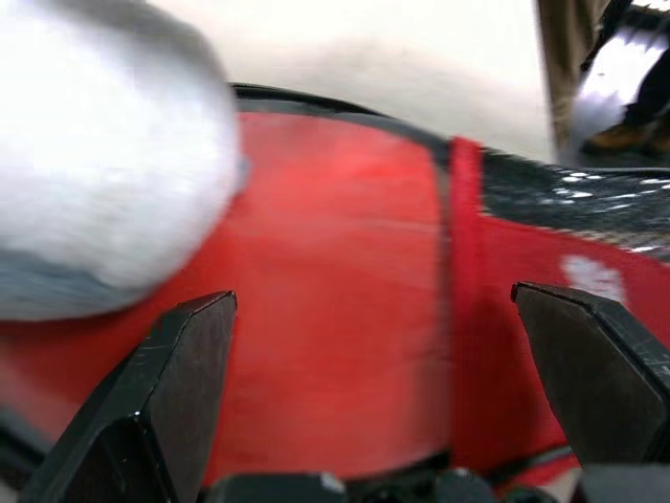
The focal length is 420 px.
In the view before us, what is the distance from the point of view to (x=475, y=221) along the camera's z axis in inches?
5.18

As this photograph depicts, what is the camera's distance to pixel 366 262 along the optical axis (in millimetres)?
118

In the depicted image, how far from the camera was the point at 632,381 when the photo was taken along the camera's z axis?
0.210 ft

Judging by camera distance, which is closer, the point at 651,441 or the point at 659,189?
the point at 651,441

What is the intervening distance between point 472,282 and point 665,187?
92 mm

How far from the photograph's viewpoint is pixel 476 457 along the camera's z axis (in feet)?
0.304

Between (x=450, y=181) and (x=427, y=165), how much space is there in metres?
0.011

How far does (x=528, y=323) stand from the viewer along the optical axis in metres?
0.095

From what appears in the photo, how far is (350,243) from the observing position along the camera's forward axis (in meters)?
0.120

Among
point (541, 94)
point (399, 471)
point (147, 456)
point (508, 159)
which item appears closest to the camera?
point (147, 456)

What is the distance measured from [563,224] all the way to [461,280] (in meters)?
0.047

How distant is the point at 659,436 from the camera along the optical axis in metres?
0.060

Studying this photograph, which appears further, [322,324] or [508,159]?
[508,159]

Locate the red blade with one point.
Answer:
(335, 284)

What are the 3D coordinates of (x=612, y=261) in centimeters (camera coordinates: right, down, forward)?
(8.5, 0.2, 12.4)

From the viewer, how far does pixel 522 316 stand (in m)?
0.096

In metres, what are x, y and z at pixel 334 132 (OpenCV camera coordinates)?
(0.000, -0.047, 0.158)

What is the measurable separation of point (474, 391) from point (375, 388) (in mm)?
24
